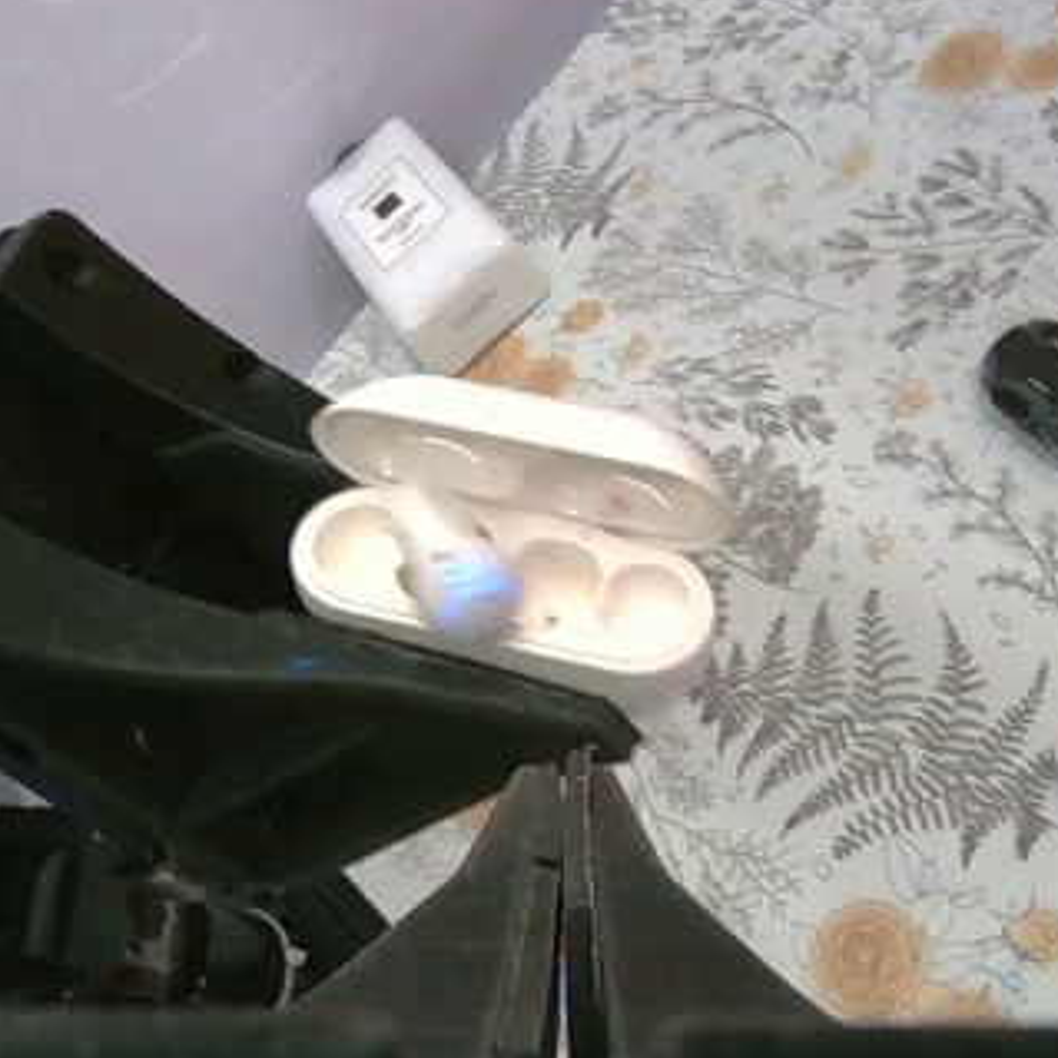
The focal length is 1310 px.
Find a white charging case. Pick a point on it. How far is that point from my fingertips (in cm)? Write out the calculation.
Where the fingertips would meet: pixel (566, 799), depth ≈ 14.9 cm
White charging case: pixel (595, 499), depth ≈ 19.6 cm
Forward = object depth - fingertip depth = 19.6 - 14.9 = 4.7 cm
Right of the fingertips ≈ 0.4 cm
Down from the fingertips ≈ -3.9 cm
Distance = √(forward² + right² + down²) = √(4.7² + 0.4² + (-3.9)²) = 6.1 cm
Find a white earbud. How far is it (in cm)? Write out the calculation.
Pixel: (469, 592)
Edge pixels: (413, 573), (496, 550)
Size in the image = √((496 - 413)² + (573 - 550)²) = 86 px
Physical size ≈ 1.3 cm
Distance = focal length · physical size / size in the image = 1310 · 1.3 / 86 = 19.8 cm
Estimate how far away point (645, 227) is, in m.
0.652
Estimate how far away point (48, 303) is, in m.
0.208
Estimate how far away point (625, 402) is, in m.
0.605
